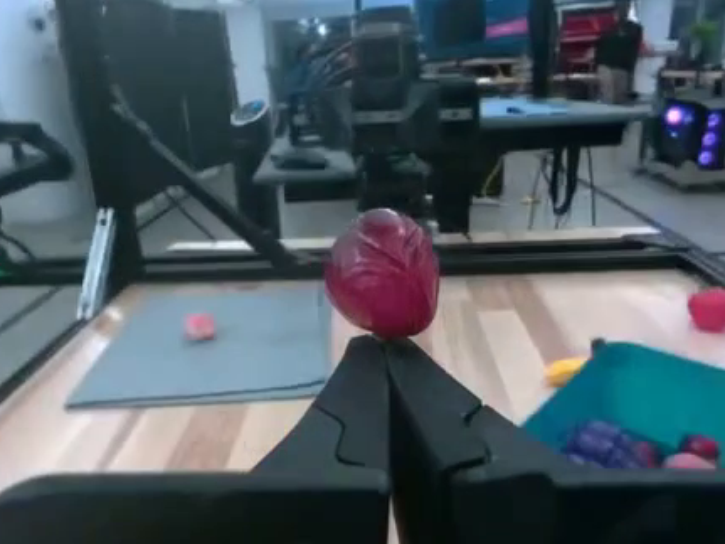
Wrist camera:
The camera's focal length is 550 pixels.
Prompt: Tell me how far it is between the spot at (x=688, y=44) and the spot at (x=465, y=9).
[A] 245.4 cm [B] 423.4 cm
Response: B

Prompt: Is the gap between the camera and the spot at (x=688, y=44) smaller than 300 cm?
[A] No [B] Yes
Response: A

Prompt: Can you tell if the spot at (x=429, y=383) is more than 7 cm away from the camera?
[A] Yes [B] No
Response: A

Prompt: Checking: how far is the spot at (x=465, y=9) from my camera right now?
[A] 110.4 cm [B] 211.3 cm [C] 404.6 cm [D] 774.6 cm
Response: A

